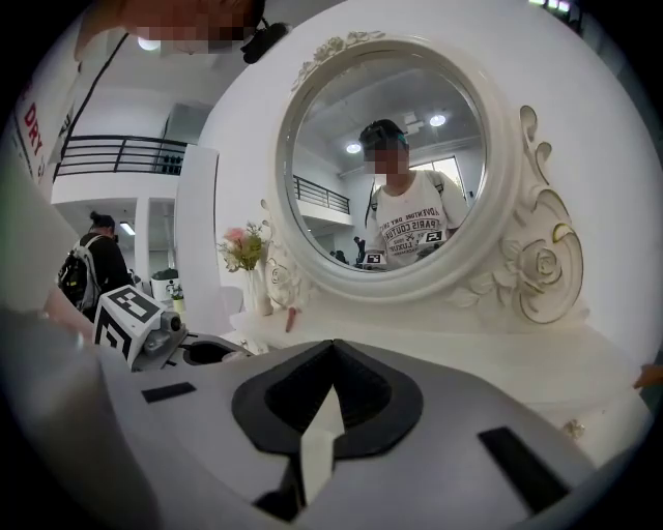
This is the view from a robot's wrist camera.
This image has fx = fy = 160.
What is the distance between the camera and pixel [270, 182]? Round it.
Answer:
Roughly 39 centimeters.
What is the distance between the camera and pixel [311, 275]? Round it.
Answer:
Roughly 33 centimeters.
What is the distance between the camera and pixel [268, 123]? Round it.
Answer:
Roughly 42 centimeters.
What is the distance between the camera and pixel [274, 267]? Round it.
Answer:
Roughly 42 centimeters.
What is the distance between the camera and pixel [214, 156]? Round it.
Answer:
Roughly 90 centimeters.
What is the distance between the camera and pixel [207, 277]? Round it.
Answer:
Roughly 89 centimeters.
